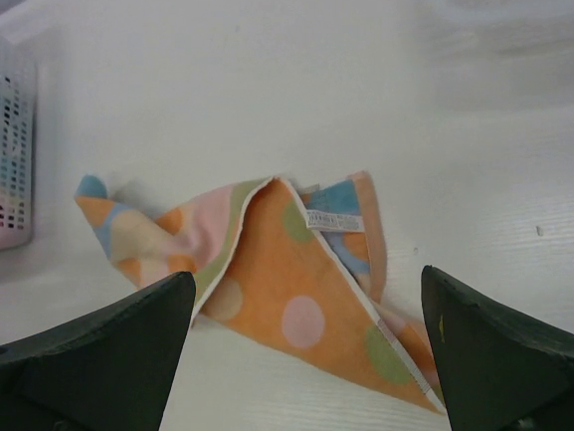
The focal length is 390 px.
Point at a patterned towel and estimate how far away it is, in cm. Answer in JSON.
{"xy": [294, 288], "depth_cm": 35.4}
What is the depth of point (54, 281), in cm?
50.2
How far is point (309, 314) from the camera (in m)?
0.34
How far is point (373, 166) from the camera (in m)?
0.35
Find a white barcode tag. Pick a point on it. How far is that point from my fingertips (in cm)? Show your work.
Where the fingertips would meet: at (306, 277), depth ≈ 14.9 cm
White barcode tag: at (321, 221), depth ≈ 34.4 cm
Forward = object depth - fingertip depth = 34.4 - 14.9 = 19.5 cm
Right of the fingertips ≈ 0.7 cm
Down from the fingertips ≈ -2.4 cm
Distance = √(forward² + right² + down²) = √(19.5² + 0.7² + (-2.4)²) = 19.7 cm
